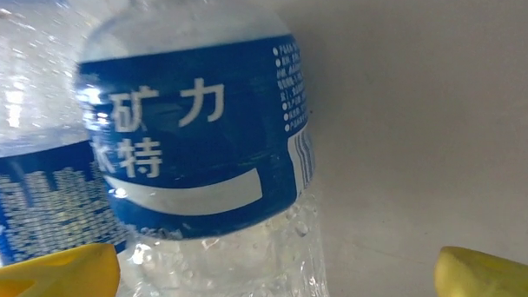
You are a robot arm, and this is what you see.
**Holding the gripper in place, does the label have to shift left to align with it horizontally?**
No.

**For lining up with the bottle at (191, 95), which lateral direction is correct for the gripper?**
Left.

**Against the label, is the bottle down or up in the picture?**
Up.

